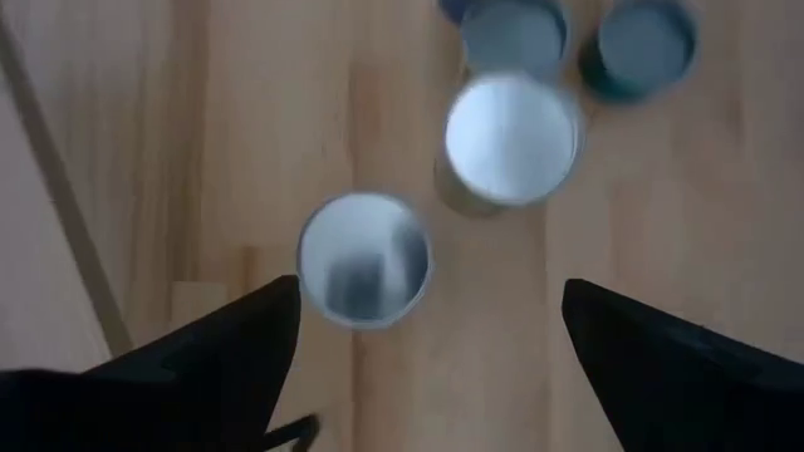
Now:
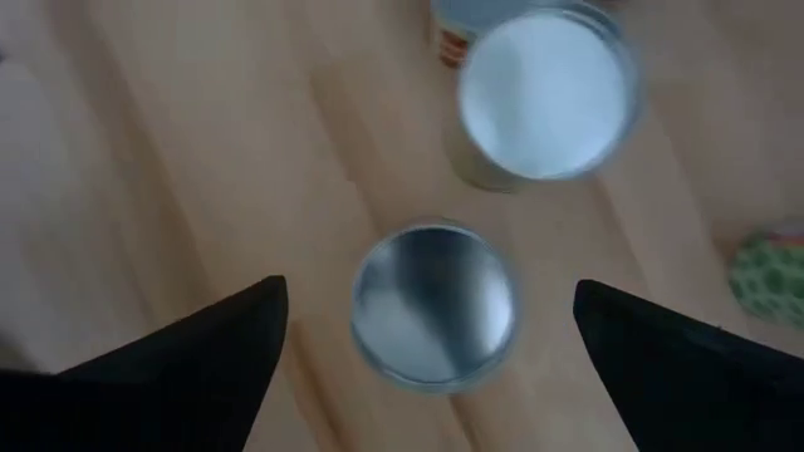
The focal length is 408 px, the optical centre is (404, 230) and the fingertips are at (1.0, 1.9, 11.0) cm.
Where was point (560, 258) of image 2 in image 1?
[489, 282]
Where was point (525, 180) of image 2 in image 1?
[482, 200]
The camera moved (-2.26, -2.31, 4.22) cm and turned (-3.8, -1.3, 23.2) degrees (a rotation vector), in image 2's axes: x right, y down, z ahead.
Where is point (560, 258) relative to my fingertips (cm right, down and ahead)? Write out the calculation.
In image 1: (489, 282)
Lens distortion: small
Without the rotation = (489, 282) rotated by (3.8, 1.3, -23.2) degrees = (506, 216)
Parallax in x = 506 - 560 = -54 px
Pixels from centre = 506 - 404 = 102 px
Depth = (focal length * move right - pixels from centre * move ahead) / parallax = (408 * (-2.26) - 102 * 4.22) / (-54) = (-922.08 - 430.44) / (-54) = -1352.52 / (-54) = 25.0 cm
Right of the camera = (x - centre x) * depth / focal length = (560 - 404) * 25.0 / 408 = 9.6 cm
Down from the camera = (y - centre y) * depth / focal length = (258 - 230) * 25.0 / 408 = 1.7 cm
From the fingertips = (right, down, depth) - fingertips = (9.6, 1.7, 25.0) - (1.0, 1.9, 11.0) = (8.6, -0.2, 14.0) cm
Between the fingers? no
